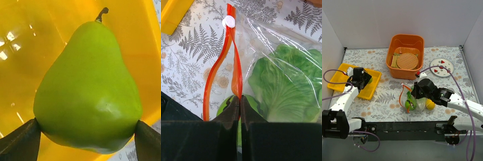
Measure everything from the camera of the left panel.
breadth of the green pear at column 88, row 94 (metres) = 0.065
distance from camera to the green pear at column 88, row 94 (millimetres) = 120
